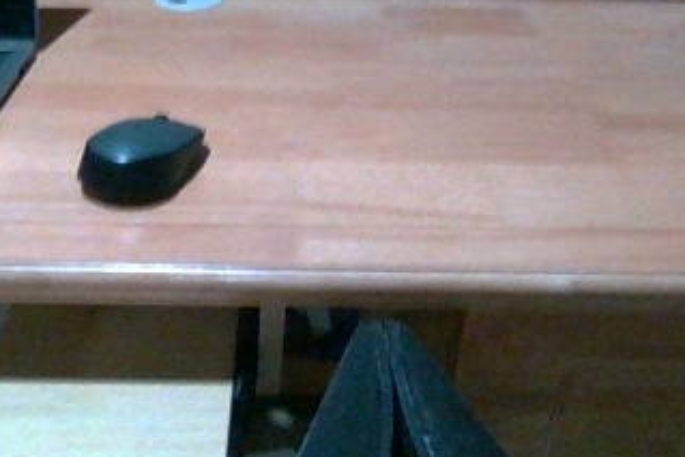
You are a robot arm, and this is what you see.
Input: Estimate depth: the black mouse. I need it in centimetres.
Output: 47.5 centimetres.
Input: Length of the black mouse (longest side) in centimetres?
Output: 7.8 centimetres.
